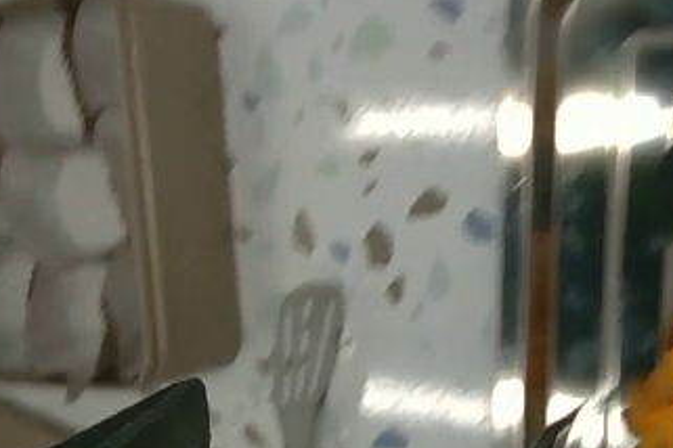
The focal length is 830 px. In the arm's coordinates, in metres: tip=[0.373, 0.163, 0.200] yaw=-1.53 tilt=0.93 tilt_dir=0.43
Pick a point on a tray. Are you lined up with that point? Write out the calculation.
Tray: at (648, 15)
Going straight down, the gripper lands at: (668, 329)
Gap right in the picture ≈ -0.005 m
Gap up in the picture ≈ 0.116 m
Picture right, in the arm's axes = (cos(yaw), sin(yaw)) = (cos(-1.53), sin(-1.53)) = (0.041, -0.999)
Picture up, in the arm's axes = (-sin(yaw), cos(yaw)) = (0.999, 0.041)
Move = gap right × picture right + gap up × picture up = -0.005 × (0.041, -0.999) + 0.116 × (0.999, 0.041) = (0.116, 0.010) m
New position = tip + move = (0.373, 0.163) + (0.116, 0.010) = (0.489, 0.173) m
Length of the move = √(0.116² + 0.010²) = 0.116 m
Lined up (within 0.02 m)? 0.116 ≥ 0.02, so no
